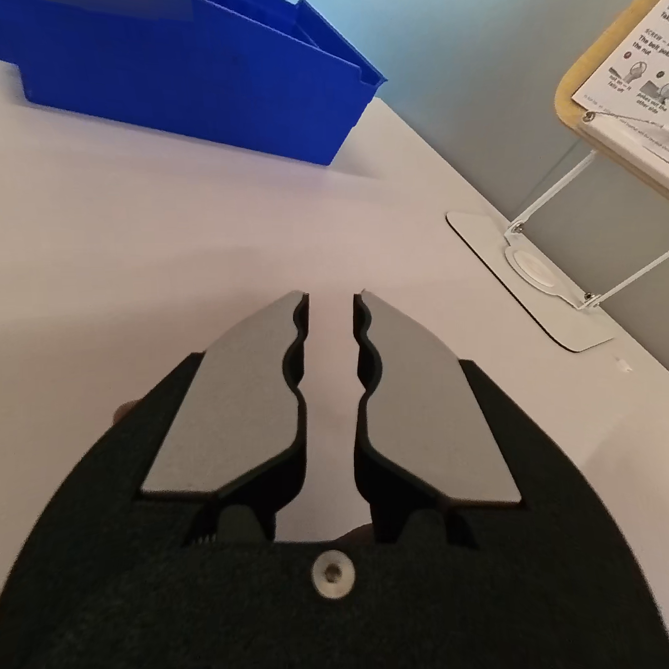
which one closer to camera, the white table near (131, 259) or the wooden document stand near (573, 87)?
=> white table
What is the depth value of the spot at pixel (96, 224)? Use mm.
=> 209
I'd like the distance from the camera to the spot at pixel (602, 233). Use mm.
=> 491
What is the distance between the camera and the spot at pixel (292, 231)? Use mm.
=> 292
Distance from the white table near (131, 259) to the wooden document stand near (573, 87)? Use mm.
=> 525
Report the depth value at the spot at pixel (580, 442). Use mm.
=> 287
